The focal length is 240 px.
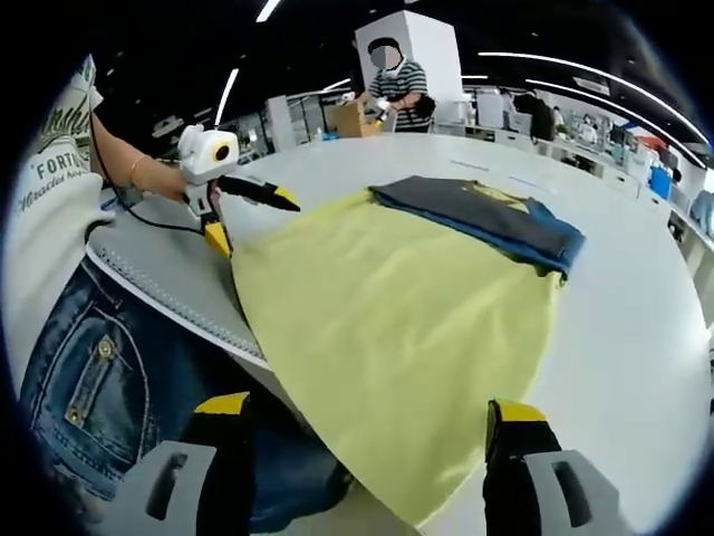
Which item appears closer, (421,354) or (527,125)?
(421,354)

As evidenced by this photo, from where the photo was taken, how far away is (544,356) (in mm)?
127

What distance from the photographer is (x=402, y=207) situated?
32.9 centimetres

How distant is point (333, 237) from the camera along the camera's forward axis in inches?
11.38

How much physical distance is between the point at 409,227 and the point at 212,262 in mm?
265

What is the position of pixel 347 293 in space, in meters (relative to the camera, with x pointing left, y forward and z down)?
(0.016, 0.210, 0.004)

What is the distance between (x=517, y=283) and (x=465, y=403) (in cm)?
12.0

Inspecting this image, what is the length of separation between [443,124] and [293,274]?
119.17 inches

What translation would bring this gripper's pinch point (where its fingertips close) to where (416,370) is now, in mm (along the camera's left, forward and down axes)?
(-22, 18, -3)

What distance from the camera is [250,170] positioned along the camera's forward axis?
104.9 cm

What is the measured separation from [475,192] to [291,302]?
33.8cm

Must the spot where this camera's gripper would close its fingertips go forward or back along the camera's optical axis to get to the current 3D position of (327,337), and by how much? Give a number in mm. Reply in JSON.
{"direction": "forward", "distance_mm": 50}

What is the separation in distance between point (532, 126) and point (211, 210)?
261.7 centimetres

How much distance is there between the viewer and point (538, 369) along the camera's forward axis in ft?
0.401

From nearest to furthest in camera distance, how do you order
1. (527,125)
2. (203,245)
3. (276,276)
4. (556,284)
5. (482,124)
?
(556,284) < (276,276) < (203,245) < (527,125) < (482,124)

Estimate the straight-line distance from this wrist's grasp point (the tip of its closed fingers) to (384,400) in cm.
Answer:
1.5

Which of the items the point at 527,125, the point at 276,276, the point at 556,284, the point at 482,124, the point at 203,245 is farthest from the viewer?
the point at 482,124

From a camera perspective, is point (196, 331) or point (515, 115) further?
point (515, 115)

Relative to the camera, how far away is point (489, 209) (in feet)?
0.956

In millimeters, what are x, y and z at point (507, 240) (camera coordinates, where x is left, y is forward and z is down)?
(-164, 236, -56)

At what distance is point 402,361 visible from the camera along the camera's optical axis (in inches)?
6.00

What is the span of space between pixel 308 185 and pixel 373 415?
0.527 meters

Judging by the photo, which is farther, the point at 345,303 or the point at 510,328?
the point at 345,303

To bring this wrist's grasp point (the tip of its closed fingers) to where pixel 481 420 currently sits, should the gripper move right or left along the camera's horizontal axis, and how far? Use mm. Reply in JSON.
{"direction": "right", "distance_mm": 56}

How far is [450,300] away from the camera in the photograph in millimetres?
182

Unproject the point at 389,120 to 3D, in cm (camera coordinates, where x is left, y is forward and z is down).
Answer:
(-16.8, 135.6, -119.3)

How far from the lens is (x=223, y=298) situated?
211 millimetres
